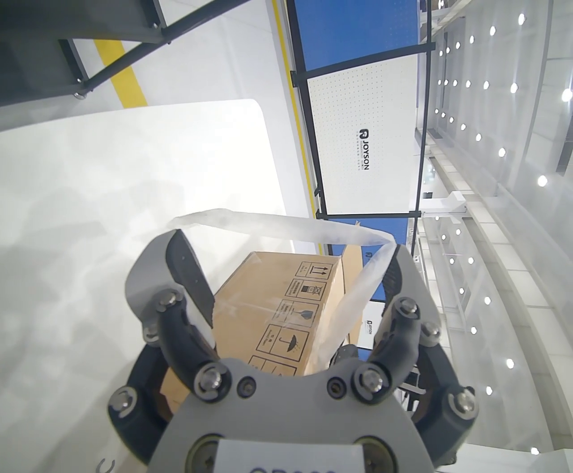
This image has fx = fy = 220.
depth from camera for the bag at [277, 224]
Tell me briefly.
I'd say 147 millimetres.

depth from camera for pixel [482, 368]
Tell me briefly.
It's 5517 millimetres away.

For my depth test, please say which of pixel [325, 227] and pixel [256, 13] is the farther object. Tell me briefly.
pixel [256, 13]

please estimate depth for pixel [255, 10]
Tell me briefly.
I'd say 1361 millimetres.

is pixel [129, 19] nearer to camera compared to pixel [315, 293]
No.

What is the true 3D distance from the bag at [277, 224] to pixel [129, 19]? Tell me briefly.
About 532 millimetres apart.

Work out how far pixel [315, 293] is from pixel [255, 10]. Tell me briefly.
That's roughly 1971 millimetres.

